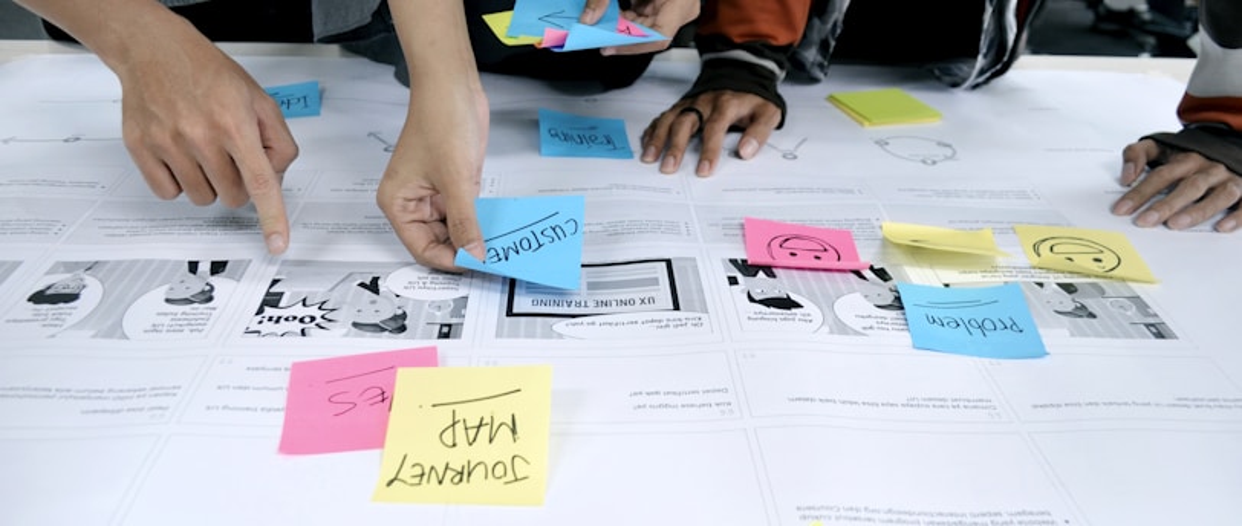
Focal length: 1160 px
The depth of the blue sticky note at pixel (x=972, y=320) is 0.609 m.
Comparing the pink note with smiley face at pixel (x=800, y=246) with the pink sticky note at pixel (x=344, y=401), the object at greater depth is the pink note with smiley face.
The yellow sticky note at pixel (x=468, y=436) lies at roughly 0.514 m from the camera.
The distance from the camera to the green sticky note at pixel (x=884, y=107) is 0.885 m.
